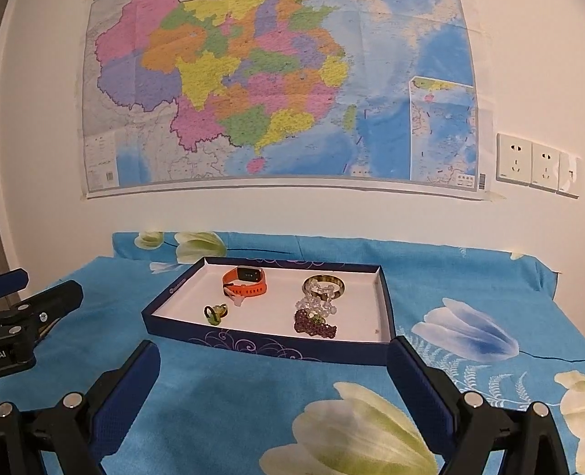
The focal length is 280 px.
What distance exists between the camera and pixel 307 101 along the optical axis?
1.465ft

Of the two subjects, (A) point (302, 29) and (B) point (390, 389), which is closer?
(B) point (390, 389)

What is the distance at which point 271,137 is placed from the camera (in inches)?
18.89

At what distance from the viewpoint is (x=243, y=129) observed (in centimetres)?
48.4

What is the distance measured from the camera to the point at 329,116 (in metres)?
0.448

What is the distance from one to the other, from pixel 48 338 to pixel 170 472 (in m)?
0.286

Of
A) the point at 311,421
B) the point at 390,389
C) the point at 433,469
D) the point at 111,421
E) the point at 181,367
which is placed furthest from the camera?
the point at 181,367

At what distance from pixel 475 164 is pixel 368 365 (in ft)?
1.311

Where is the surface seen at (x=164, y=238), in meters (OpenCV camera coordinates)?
(-0.280, -0.002, 0.566)

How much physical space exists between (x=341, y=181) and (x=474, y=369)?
1.184 feet

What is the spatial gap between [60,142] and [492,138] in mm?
1063

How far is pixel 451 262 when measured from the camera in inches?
17.71

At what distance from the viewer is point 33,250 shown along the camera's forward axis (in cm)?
75.9

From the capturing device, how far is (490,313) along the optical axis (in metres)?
0.323

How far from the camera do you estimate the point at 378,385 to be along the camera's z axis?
0.232 metres

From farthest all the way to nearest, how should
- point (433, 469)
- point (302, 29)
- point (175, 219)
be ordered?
point (175, 219) → point (302, 29) → point (433, 469)

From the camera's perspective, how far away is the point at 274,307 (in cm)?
36.7

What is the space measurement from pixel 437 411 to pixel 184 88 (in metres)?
0.605

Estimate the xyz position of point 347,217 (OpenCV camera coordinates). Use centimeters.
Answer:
(9.9, -3.6, 49.7)

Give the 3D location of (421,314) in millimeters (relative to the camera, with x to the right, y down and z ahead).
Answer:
(177, 99, 339)

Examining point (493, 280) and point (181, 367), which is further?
point (493, 280)

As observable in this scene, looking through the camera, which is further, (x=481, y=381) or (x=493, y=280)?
(x=493, y=280)

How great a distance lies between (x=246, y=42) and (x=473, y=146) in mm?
449
